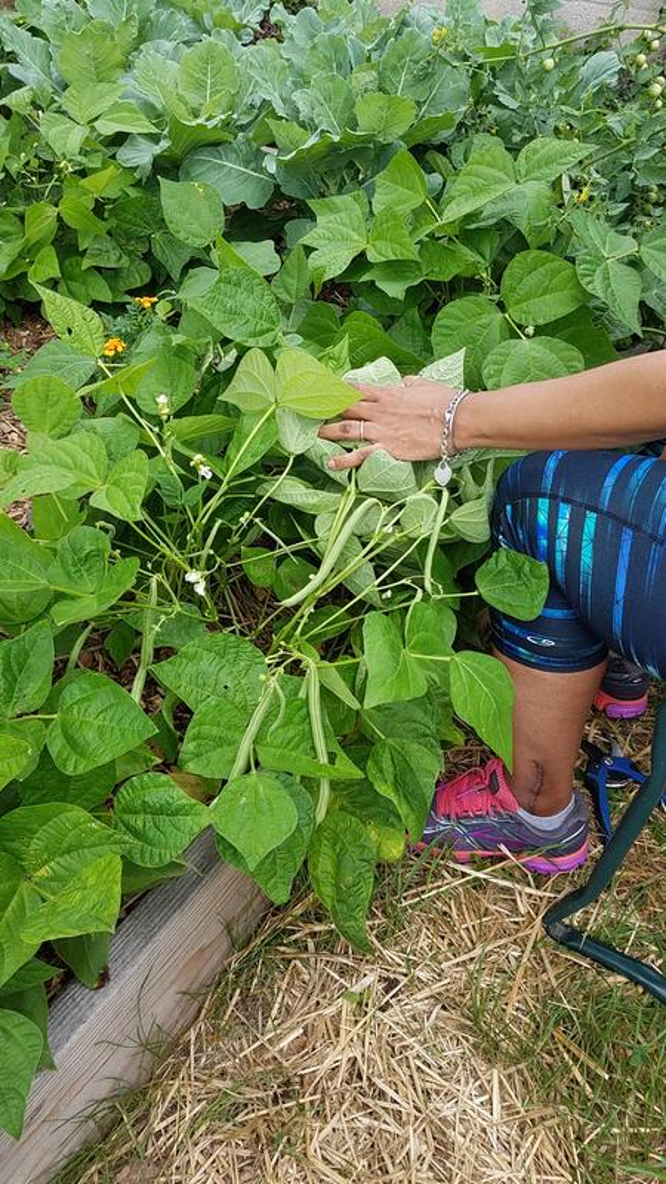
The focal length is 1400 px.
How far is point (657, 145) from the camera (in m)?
2.173
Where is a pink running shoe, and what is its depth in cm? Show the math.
Location: (500, 825)
Edges: (432, 804), (586, 848)
Span in pixels = sqrt((586 - 432)**2 + (848 - 804)**2) = 160 px
Real span ~ 23.0 cm
Depth = focal length * real span / span in pixels = 1400 * 23.0 / 160 = 201.2 cm
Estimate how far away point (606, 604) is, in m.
1.717
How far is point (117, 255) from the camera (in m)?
2.177
